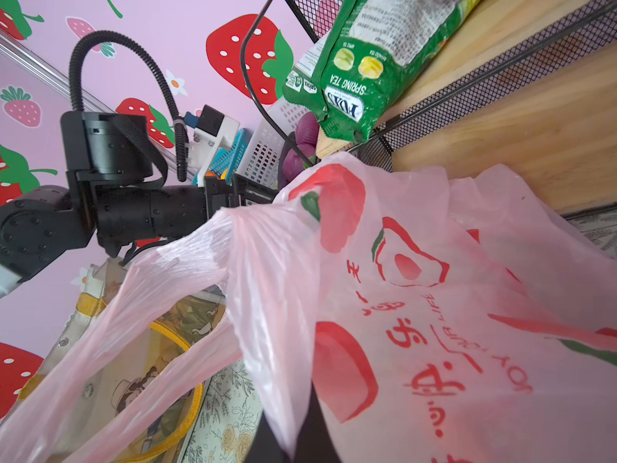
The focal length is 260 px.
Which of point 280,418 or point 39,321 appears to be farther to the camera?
point 39,321

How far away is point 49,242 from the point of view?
0.22 m

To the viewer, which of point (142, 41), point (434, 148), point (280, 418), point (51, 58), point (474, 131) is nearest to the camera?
point (280, 418)

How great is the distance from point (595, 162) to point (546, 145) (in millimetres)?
38

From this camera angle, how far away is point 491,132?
0.29 m

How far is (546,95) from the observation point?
26.9 centimetres

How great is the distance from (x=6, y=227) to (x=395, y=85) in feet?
1.05

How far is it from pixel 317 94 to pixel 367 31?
55mm

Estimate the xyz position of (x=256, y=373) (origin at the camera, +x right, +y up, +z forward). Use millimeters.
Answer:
(-16, -40, 77)

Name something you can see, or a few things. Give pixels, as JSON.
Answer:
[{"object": "pink plastic bag", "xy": [448, 301]}]

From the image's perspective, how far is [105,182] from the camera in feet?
0.78

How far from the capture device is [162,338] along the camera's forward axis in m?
0.40

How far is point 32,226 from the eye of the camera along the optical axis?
0.689ft

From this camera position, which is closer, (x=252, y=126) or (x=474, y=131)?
(x=474, y=131)

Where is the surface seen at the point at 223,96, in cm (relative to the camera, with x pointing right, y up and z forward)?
(-20.4, 30.0, 59.7)

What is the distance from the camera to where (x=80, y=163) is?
22.3cm

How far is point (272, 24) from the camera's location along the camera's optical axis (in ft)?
1.45

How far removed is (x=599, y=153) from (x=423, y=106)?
0.558 ft
